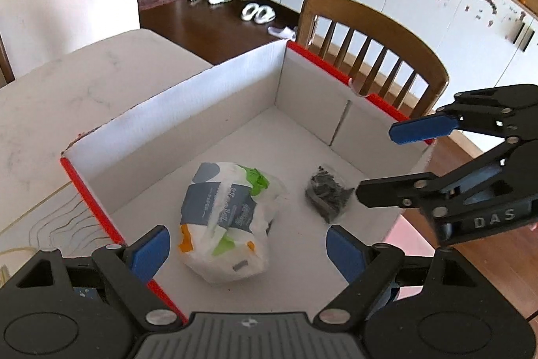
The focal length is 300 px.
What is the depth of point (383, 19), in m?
0.645
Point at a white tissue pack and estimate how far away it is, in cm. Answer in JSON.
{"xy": [228, 220], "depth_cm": 23.9}
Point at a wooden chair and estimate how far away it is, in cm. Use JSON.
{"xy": [378, 24], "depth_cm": 66.0}
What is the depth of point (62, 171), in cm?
31.3
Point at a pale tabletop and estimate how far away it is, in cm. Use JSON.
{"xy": [15, 117], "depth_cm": 35.4}
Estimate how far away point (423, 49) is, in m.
0.594
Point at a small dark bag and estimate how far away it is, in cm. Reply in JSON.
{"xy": [326, 192], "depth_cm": 29.9}
